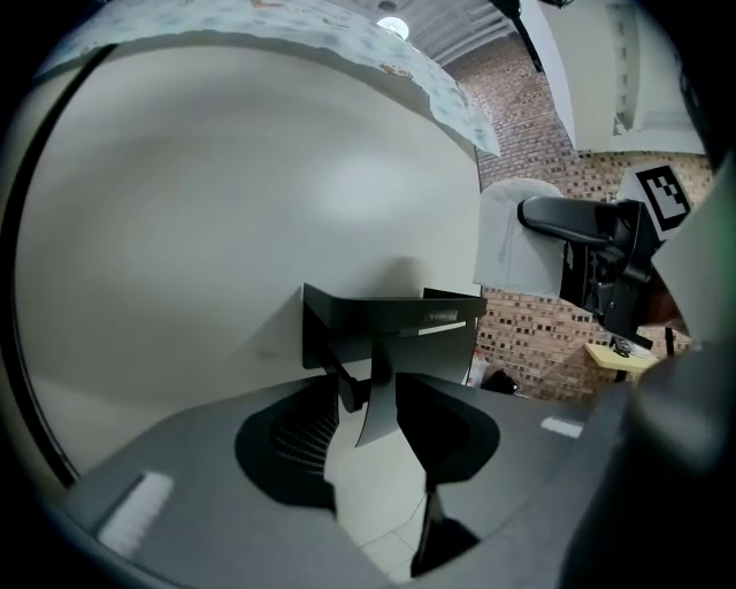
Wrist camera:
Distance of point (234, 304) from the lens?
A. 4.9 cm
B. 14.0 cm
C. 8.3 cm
B
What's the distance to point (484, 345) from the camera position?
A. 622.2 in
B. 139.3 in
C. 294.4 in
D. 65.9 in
D
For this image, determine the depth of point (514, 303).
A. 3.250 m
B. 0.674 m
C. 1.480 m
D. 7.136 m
C
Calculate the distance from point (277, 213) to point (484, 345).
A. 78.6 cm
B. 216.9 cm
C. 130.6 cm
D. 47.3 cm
B
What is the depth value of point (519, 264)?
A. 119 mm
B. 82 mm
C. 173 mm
A
